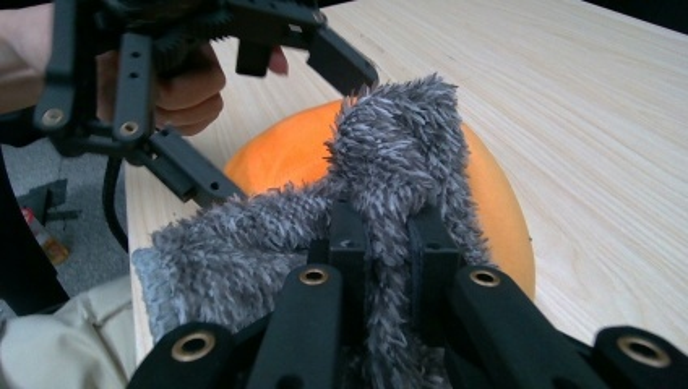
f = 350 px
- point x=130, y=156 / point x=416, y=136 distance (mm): 106
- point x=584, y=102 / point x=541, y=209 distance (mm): 151
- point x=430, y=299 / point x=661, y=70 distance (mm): 431
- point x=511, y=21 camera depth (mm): 445
